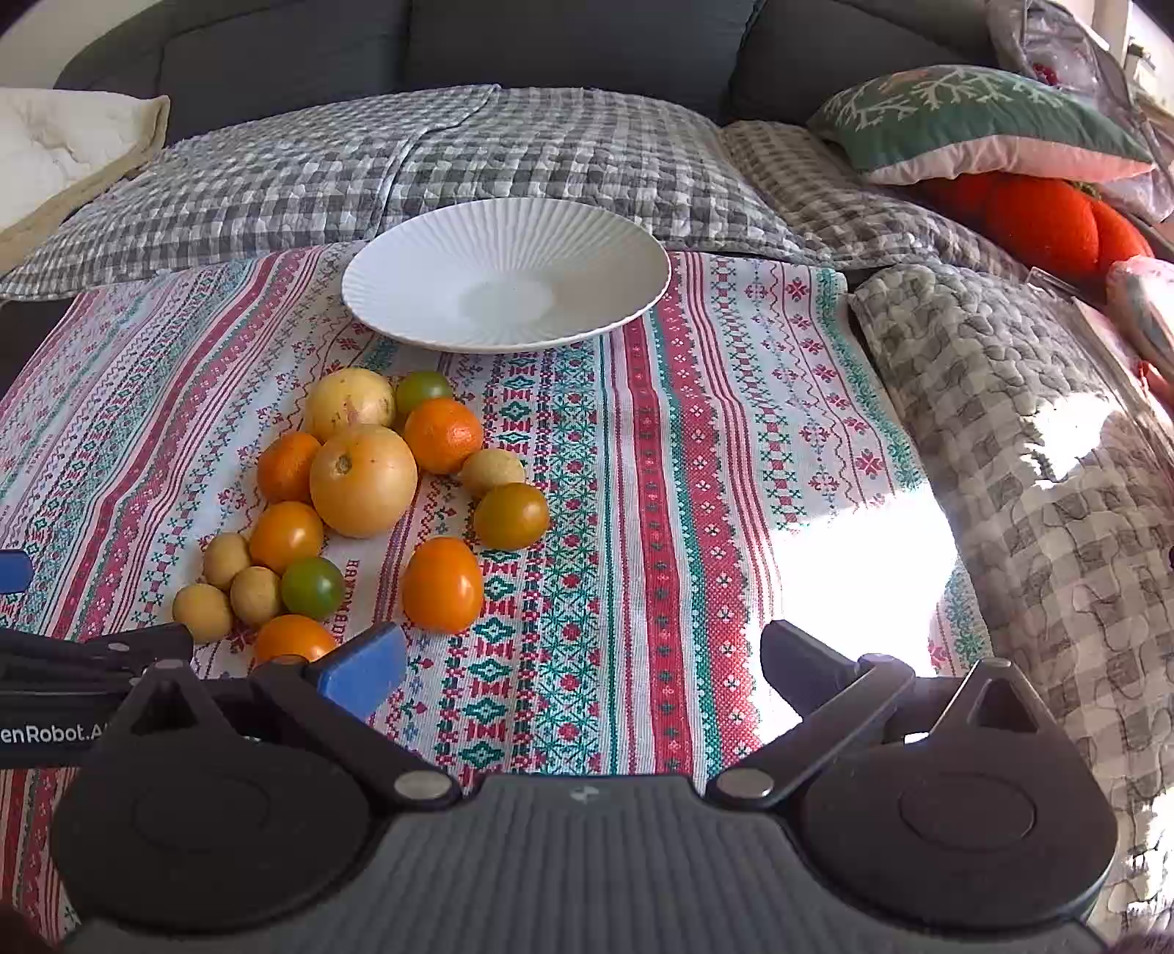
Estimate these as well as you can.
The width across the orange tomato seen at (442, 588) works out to three centimetres.
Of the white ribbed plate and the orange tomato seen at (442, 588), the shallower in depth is the orange tomato.
